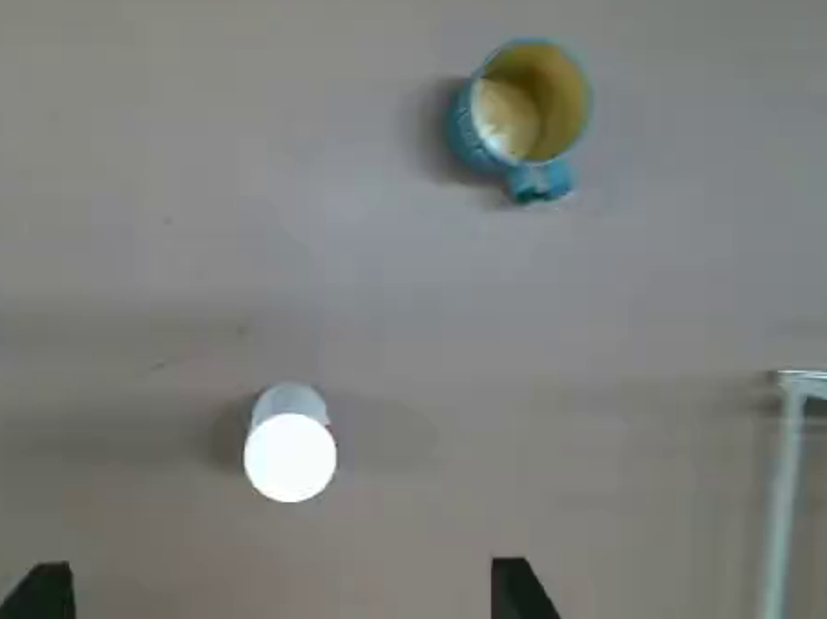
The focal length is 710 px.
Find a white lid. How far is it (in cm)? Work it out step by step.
Position in the image: (291, 450)
Edges: (245, 457), (334, 457)
Size in pixels = 334 - 245 = 89 px
Real size: about 5.4 cm
Depth = focal length * real size / size in pixels = 710 * 5.4 / 89 = 43.1 cm
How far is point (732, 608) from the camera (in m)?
0.588
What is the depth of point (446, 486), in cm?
56.8
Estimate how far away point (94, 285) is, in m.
0.542
